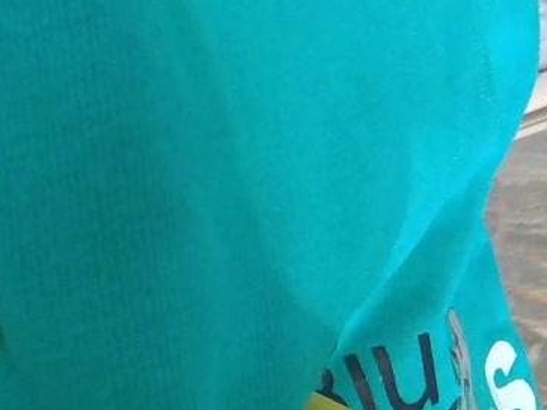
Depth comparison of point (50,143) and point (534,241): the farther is point (534,241).
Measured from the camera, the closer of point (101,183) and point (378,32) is point (101,183).
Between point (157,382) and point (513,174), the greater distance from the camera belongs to point (513,174).
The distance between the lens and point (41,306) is 3 in.
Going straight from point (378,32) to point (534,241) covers 9 in.
